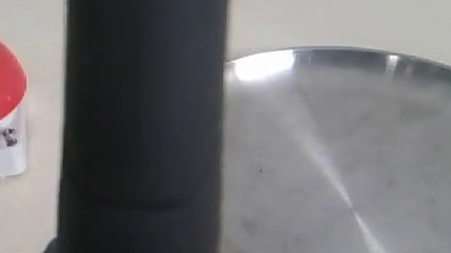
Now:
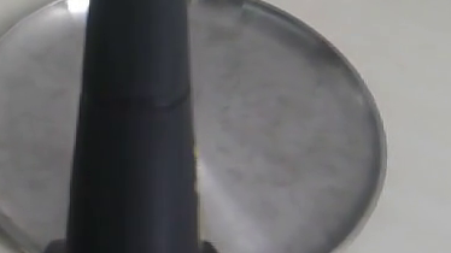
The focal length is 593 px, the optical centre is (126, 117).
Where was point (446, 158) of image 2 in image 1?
out of view
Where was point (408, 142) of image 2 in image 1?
out of view
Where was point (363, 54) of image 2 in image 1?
out of view
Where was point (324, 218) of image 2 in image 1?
out of view
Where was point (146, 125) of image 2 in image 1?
moved
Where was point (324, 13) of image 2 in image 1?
out of view
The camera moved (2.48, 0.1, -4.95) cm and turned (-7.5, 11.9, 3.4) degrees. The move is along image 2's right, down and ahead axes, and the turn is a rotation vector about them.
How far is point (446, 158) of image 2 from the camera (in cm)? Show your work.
Same point in image 1: out of view, so can't triangulate
Depth ≈ 37.6 cm
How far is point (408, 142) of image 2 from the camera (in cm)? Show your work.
Same point in image 1: out of view, so can't triangulate
Depth ≈ 38.3 cm
